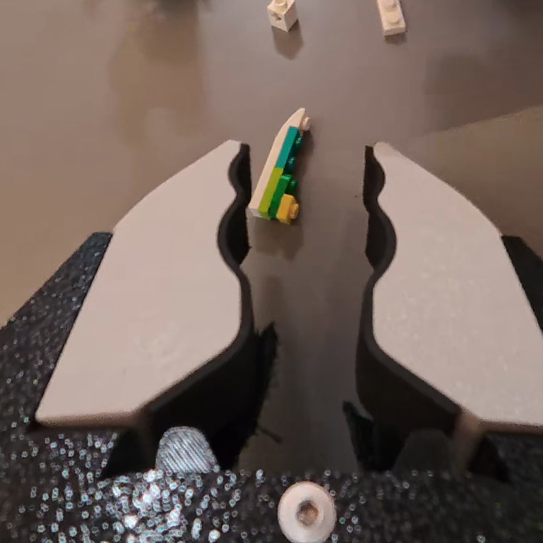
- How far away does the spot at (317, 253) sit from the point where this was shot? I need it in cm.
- Around 15.5 cm
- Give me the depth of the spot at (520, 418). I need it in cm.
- Around 6.5 cm
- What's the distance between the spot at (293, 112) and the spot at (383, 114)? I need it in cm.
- Around 3.3 cm
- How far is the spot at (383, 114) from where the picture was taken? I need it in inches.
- Around 6.3 in
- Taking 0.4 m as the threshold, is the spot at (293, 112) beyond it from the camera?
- No
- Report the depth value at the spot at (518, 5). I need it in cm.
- Around 16.0 cm
